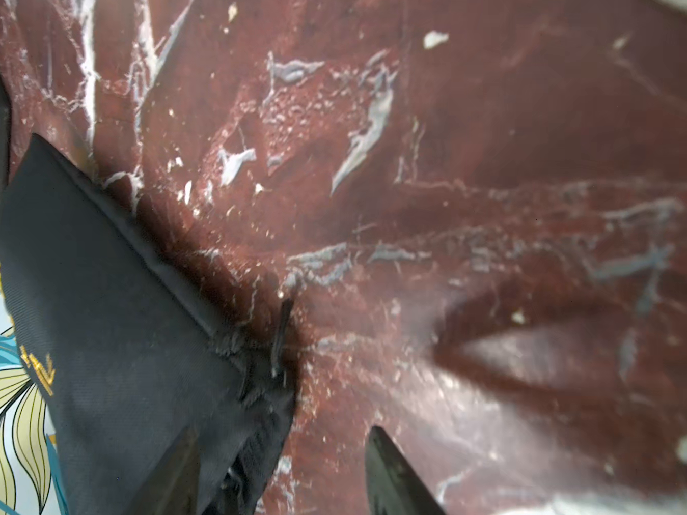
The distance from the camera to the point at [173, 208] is 172 mm.
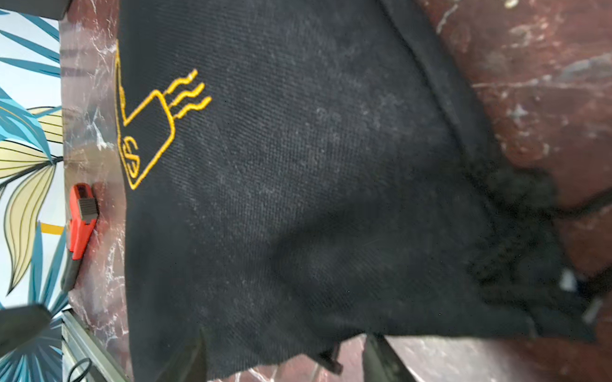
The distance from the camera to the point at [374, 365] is 86 mm.
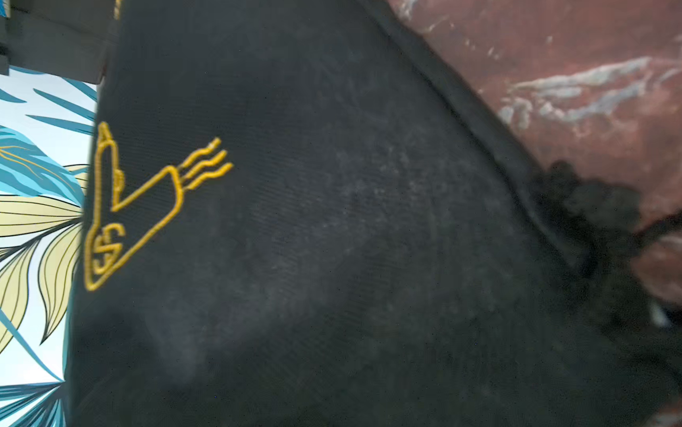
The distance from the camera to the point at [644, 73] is 66 mm.
